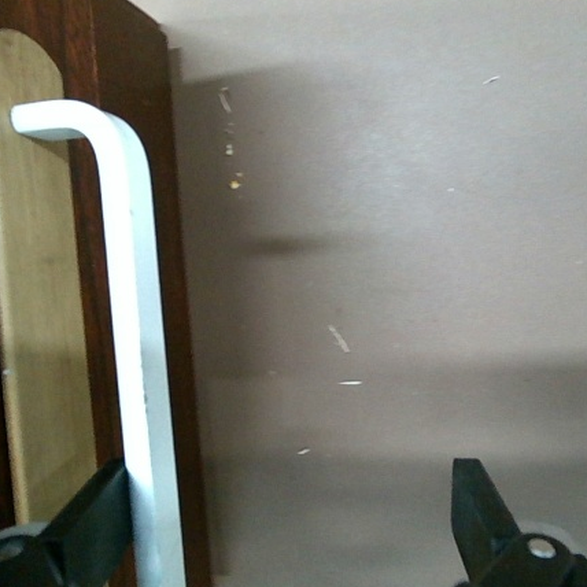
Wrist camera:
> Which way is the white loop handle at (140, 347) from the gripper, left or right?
left
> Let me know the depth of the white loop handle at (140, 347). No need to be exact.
roughly 136 millimeters
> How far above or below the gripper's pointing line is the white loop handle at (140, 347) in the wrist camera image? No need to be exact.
45 millimeters up
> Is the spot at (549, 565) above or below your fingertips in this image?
below
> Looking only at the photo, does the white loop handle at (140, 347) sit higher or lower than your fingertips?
higher
